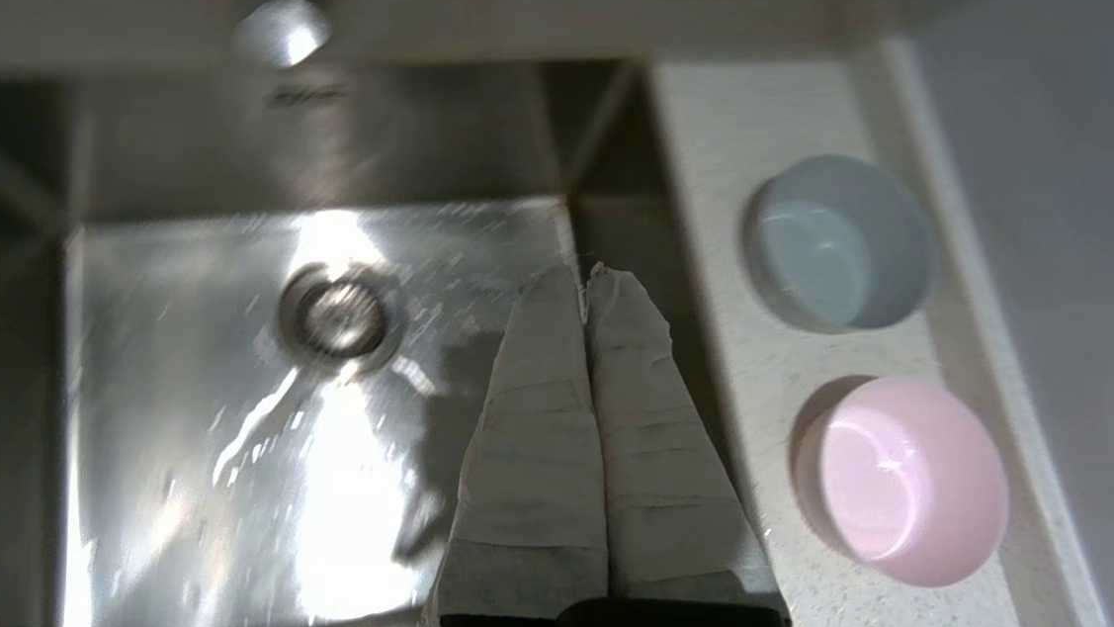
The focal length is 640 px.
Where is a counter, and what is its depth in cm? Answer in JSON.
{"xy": [753, 388], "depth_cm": 42.2}
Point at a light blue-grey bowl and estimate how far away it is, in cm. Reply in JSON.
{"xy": [835, 242], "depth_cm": 46.2}
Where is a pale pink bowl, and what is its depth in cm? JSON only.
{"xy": [909, 481], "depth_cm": 41.9}
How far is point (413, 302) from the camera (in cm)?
63.2
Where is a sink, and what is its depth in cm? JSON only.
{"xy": [178, 526], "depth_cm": 54.2}
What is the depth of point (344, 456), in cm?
58.2
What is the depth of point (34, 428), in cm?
50.8
